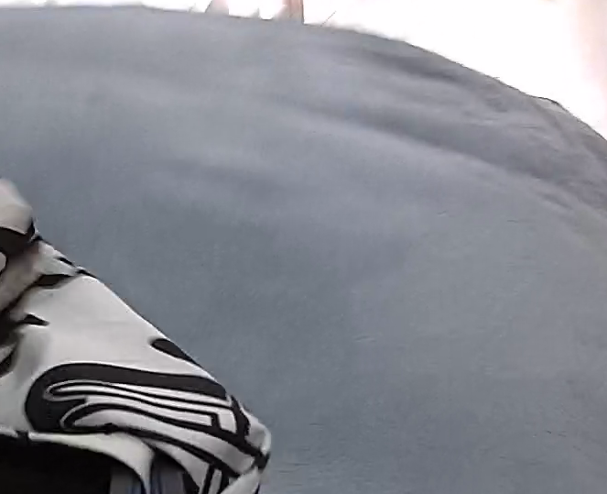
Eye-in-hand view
Depth estimate for point (x=335, y=391), please. (in centimeters)
=> 21.6 cm.
Depth estimate for point (x=363, y=115), please. (in centimeters)
=> 47.5 cm.
Depth estimate for point (x=521, y=74), please. (in centimeters)
=> 79.9 cm.
Depth estimate for point (x=96, y=272), please. (in centimeters)
=> 24.0 cm.
Depth estimate for point (x=428, y=462), please. (in centimeters)
=> 19.9 cm.
Depth estimate for point (x=460, y=450), please. (in centimeters)
=> 20.6 cm.
Tell me how far into the scene point (x=427, y=136) sits, measured from the camera. (in centimeters)
=> 46.7 cm.
